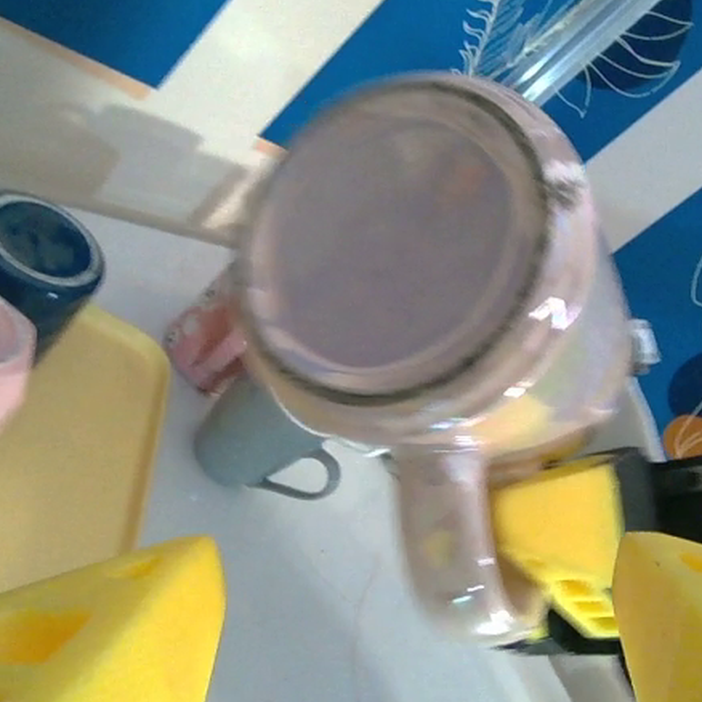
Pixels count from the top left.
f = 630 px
<question>If you cut the photo in half but wanted to keep the part of the yellow tray at column 48, row 504, which half would you keep, right or left?</question>
<answer>left</answer>
<question>Would cropping away the left half of this picture keep the part of the yellow tray at column 48, row 504 in view?</question>
<answer>no</answer>
